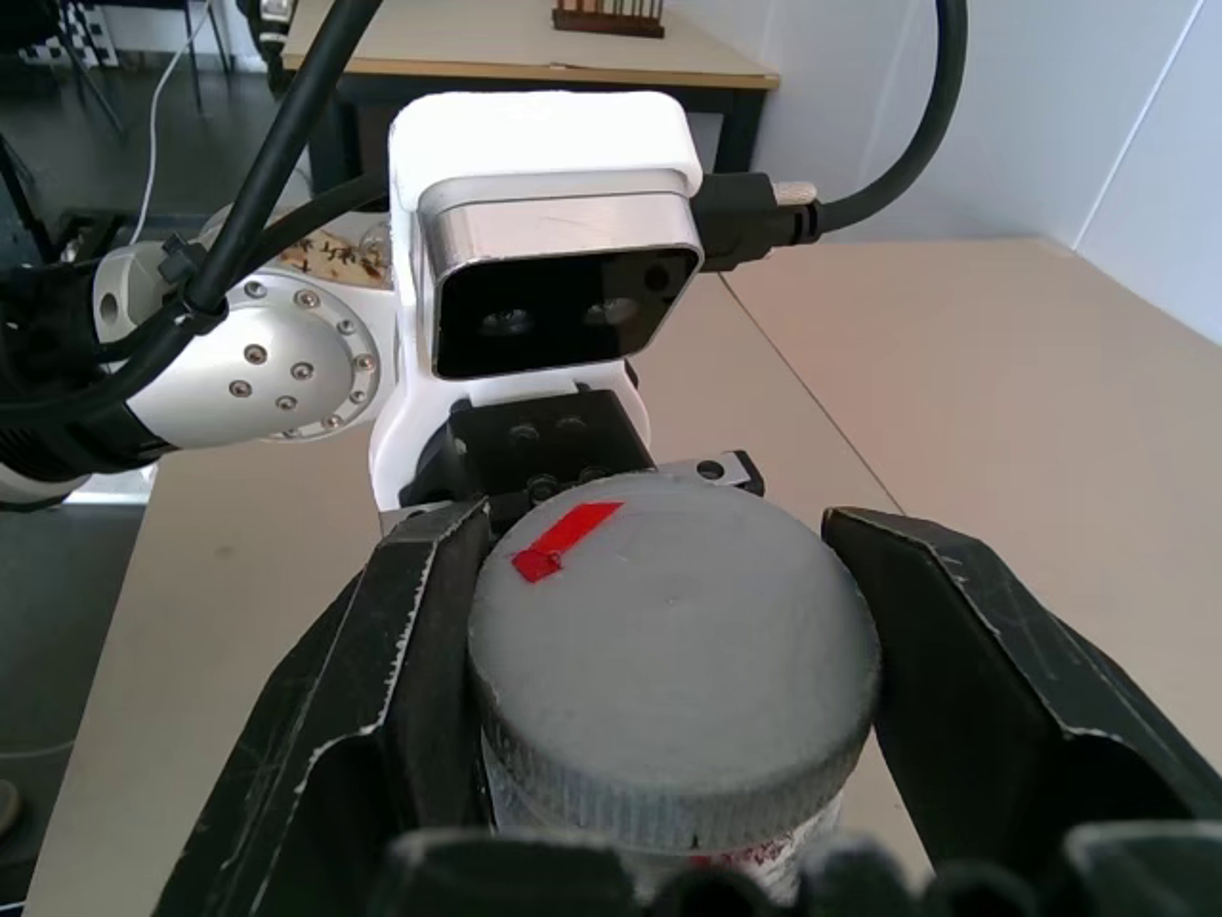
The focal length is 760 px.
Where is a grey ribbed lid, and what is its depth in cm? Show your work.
Location: (669, 661)
Endpoints: (470, 618), (873, 714)
Apparent size = sqrt((873 - 470)^2 + (714 - 618)^2) = 414 px
Physical size: about 4.4 cm
Depth = focal length * physical size / apparent size = 760 * 4.4 / 414 = 8.1 cm
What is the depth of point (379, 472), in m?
0.159
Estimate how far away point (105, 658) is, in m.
0.315
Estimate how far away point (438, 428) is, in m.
0.157
